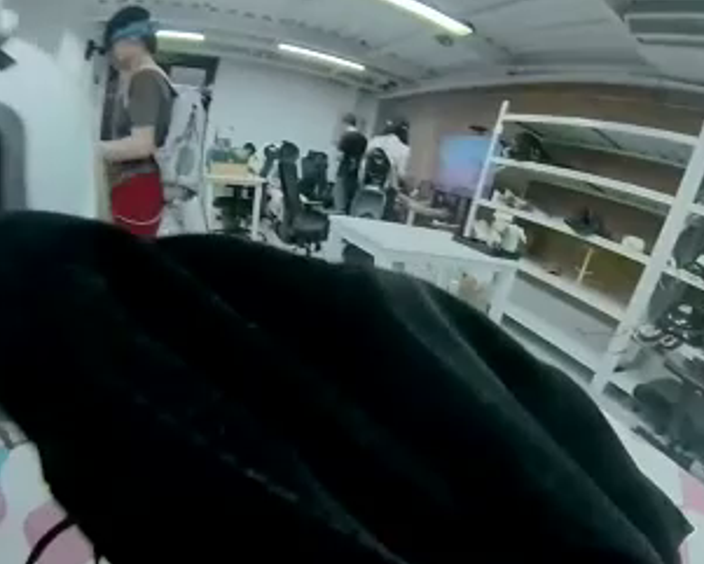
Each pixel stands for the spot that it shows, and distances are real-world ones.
So how far is the spot at pixel (x=595, y=106) from the spot at pixel (x=663, y=293)? Round it. Tell me briefly. Answer: About 2.1 m apart.
So how far is the spot at pixel (x=700, y=141) from the spot at pixel (x=536, y=125)? Round it. Tell me briefly. Answer: About 1.5 m apart.
So how far is the spot at pixel (x=625, y=101) from the spot at pixel (x=656, y=373)? Round it. Tell me briefly. Answer: About 2.5 m apart.
Can you see whether the spot at pixel (x=625, y=101) or the spot at pixel (x=663, y=293) is farther from the camera? Answer in a sentence. Answer: The spot at pixel (x=625, y=101) is the more distant one.
I need to know which of the spot at pixel (x=620, y=85) and the spot at pixel (x=700, y=141) is farther from the camera. Tell me briefly. Answer: The spot at pixel (x=620, y=85).
Could you estimate how far the spot at pixel (x=595, y=106) is from the camera? Round it. Tell me briefly. Answer: 2.9 m.
